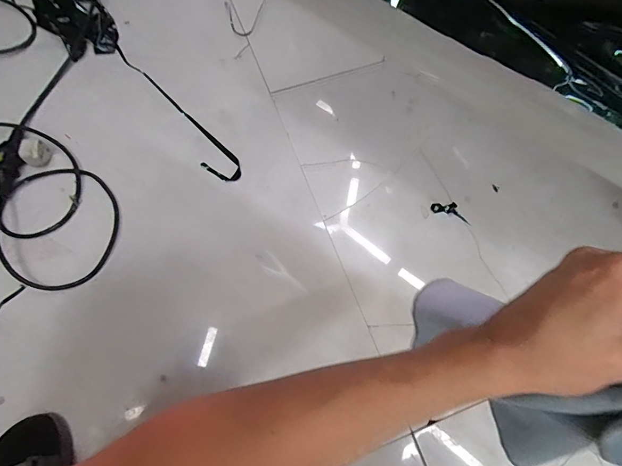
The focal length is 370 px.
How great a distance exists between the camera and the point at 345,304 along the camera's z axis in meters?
0.56

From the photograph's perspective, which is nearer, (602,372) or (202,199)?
(602,372)

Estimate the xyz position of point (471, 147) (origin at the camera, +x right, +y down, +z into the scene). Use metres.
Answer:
(0.283, -0.151, 0.661)

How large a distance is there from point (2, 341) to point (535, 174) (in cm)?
87.6

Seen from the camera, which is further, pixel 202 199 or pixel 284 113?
pixel 284 113

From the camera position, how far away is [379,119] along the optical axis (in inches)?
27.86

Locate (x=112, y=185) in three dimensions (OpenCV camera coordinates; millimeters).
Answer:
(-346, -83, 650)

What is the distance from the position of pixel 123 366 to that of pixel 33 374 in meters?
0.13

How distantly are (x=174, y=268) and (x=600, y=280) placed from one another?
53.6 centimetres

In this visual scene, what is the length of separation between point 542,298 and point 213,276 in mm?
467

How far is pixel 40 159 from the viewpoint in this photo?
608 millimetres

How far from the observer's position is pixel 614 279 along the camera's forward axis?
0.18m

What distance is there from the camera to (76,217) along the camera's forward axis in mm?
600

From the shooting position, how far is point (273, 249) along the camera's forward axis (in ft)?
1.94

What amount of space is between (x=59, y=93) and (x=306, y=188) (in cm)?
51.0

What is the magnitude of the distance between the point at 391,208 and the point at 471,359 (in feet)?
1.40

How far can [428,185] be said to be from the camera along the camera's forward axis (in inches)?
24.53

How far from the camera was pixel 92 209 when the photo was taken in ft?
1.97

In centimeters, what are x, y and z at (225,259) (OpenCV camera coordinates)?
(-13.6, 4.3, 59.0)

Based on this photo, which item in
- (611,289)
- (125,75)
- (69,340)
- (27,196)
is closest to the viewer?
(611,289)

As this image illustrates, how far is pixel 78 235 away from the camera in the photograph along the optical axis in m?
0.58

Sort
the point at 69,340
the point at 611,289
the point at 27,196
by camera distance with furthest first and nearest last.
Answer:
the point at 27,196 > the point at 69,340 > the point at 611,289
